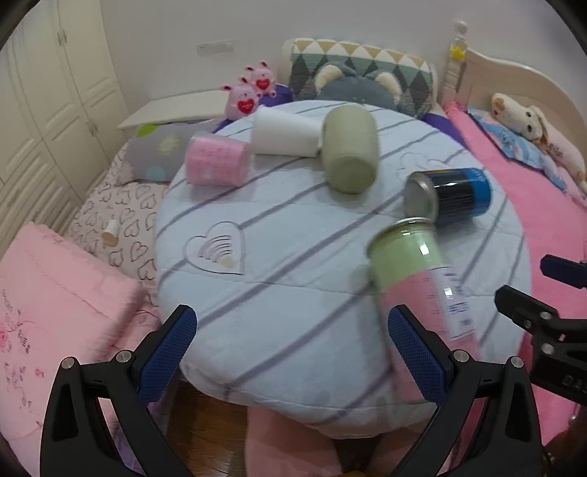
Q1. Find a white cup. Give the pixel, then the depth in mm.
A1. 286,131, 272 millimetres

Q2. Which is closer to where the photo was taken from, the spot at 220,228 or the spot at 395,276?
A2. spot at 395,276

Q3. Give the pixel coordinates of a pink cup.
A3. 217,160

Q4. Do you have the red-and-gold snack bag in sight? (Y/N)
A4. N

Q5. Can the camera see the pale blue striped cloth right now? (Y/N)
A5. Y

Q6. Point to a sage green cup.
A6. 349,150

